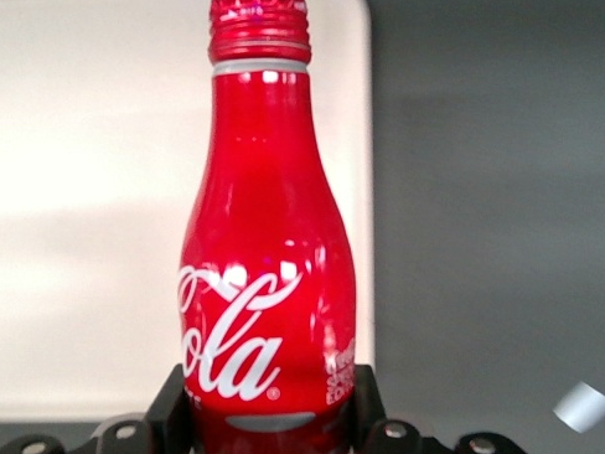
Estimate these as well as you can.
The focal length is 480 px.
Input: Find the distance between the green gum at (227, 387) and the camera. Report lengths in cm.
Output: I can't see the green gum here.
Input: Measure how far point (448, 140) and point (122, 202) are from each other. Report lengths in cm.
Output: Just about 20.3 centimeters.
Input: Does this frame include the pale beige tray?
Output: yes
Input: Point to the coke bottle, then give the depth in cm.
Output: (265, 261), 11.6 centimeters
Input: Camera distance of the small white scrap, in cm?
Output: About 31.4 centimeters from the camera.
